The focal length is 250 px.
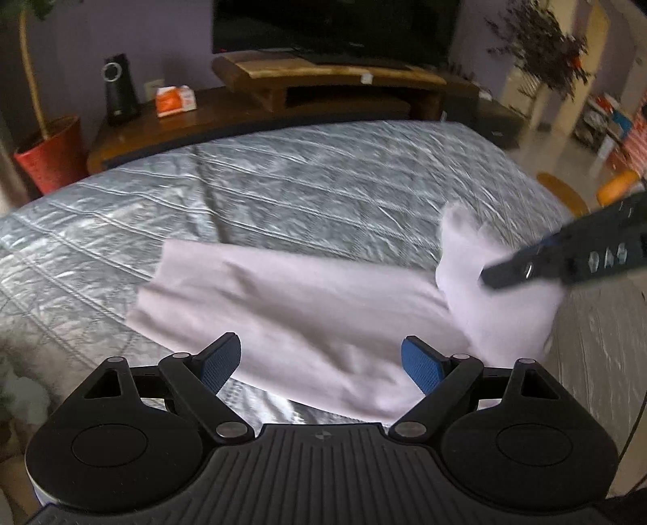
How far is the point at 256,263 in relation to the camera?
0.232m

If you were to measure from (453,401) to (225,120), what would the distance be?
671mm

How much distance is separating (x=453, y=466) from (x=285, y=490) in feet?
0.112

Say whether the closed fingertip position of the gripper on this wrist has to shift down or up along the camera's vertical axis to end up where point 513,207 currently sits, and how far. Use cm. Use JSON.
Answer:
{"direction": "up", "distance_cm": 13.6}

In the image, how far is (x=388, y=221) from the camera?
0.294 metres

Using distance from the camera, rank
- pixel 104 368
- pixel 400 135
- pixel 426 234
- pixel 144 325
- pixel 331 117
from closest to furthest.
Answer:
1. pixel 104 368
2. pixel 144 325
3. pixel 426 234
4. pixel 400 135
5. pixel 331 117

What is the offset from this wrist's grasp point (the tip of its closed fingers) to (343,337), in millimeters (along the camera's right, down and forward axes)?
(19, 22, 85)

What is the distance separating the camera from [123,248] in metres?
0.203

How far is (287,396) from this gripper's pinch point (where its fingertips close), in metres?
0.070

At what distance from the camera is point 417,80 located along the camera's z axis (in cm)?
64.2

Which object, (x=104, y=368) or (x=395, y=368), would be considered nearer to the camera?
(x=104, y=368)

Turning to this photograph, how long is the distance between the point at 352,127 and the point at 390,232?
225mm

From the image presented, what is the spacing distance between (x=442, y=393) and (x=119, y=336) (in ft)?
0.688

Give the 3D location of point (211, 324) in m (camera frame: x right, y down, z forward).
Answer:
(-0.083, 0.043, 0.188)

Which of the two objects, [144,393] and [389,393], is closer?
[144,393]

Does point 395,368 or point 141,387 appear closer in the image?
point 141,387

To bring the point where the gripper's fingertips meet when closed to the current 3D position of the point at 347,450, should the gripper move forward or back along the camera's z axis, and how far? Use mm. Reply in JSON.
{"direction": "back", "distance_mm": 82}

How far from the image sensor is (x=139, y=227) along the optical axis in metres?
0.219

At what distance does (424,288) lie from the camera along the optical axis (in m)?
0.252

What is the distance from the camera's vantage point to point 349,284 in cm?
24.6

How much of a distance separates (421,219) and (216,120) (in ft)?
1.718

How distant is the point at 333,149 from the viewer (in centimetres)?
35.2

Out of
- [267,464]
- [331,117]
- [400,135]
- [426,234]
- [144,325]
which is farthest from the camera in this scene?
[331,117]

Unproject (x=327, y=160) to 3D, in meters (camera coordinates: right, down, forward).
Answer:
(0.009, -0.143, 0.340)

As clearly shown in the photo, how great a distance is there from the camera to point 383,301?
0.798 feet

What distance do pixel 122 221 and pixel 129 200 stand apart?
3.2 centimetres

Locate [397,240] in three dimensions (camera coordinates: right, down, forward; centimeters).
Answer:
(8.2, -2.9, 28.0)
